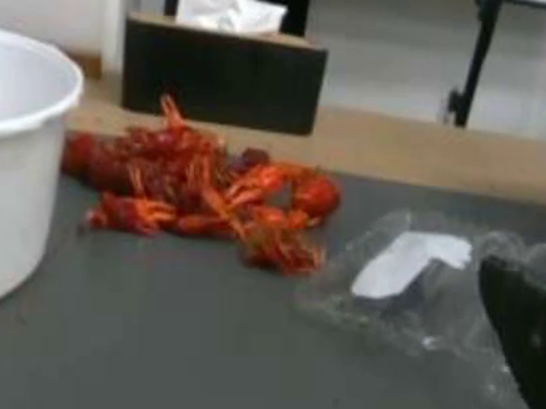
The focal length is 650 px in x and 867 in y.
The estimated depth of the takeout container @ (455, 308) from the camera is 44.2 cm.
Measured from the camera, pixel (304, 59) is 75.2 cm away.
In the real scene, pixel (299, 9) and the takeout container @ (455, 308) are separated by 252.3 cm, point to point.
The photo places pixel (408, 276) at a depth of 45.9 cm.
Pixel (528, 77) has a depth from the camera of 318.4 cm.
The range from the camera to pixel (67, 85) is 41.5 cm.
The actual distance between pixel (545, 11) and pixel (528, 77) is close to 22.3 cm.
